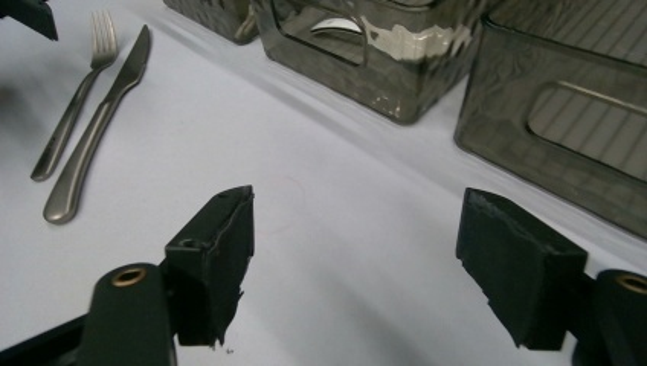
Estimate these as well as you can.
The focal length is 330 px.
**Question:** How far does the camera sit from the point at 403,60? No need to be exact.
**Answer:** 179 millimeters

**Question:** Of the two, the point at 179,118 and the point at 510,105, which is closest to the camera?
**Answer:** the point at 510,105

**Question:** i need the depth for the point at 545,145
No need to be exact.
**Answer:** 156 millimeters

**Question:** what is distance of the point at 482,279 to the camera
No need to be exact.
**Answer:** 90 millimeters

**Question:** What's the camera depth reading for the point at 487,307? No need to be exact.
**Answer:** 144 millimeters

**Question:** Quick check: how far is the point at 510,105 from the point at 72,311? No need to be exact.
**Answer:** 240 millimeters

